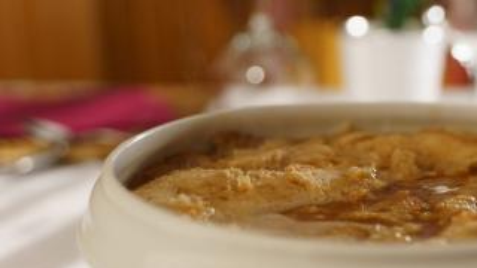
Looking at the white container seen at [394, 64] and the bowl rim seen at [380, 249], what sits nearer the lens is the bowl rim.
